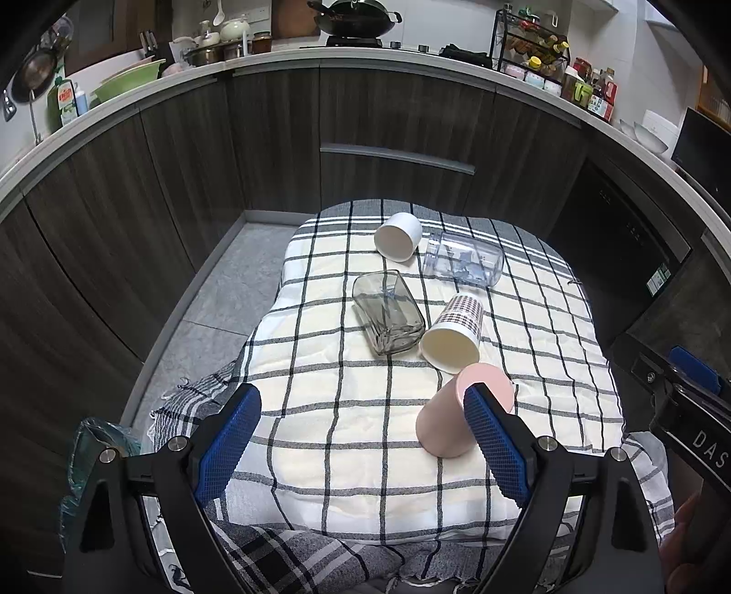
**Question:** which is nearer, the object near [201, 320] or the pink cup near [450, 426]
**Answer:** the pink cup

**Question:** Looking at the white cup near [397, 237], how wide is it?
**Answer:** Best guess: 8.4 centimetres.

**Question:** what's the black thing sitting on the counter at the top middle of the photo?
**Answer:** a wok on a stove

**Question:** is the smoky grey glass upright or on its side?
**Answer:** it's lying on its side on the cloth.

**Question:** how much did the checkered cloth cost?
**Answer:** i can't tell what the cloth cost from a photo.

